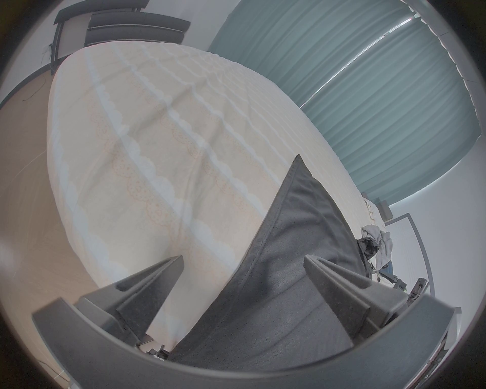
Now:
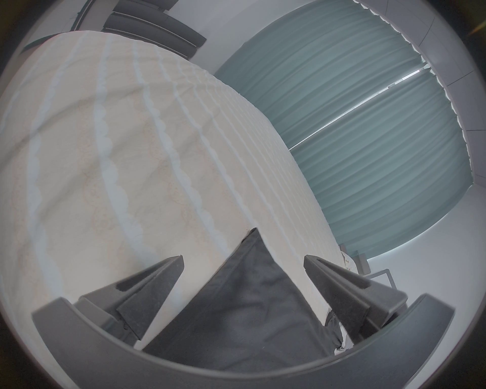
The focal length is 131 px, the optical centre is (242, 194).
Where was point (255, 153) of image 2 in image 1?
[280, 113]
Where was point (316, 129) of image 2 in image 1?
[322, 84]
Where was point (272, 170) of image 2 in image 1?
[294, 124]
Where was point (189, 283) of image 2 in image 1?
[280, 173]
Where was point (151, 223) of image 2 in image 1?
[257, 146]
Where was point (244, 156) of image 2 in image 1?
[276, 116]
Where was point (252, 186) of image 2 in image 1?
[287, 134]
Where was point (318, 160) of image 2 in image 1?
[329, 113]
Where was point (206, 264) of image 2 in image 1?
[282, 167]
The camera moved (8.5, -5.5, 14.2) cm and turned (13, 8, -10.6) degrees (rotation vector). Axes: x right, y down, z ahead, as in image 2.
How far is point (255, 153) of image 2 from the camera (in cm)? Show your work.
Match in image 1: (280, 113)
Lens distortion: too large to triangulate
Estimated depth ≈ 36.6 cm
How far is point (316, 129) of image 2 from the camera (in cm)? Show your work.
Match in image 1: (322, 84)
Lens distortion: too large to triangulate
Estimated depth ≈ 119.2 cm
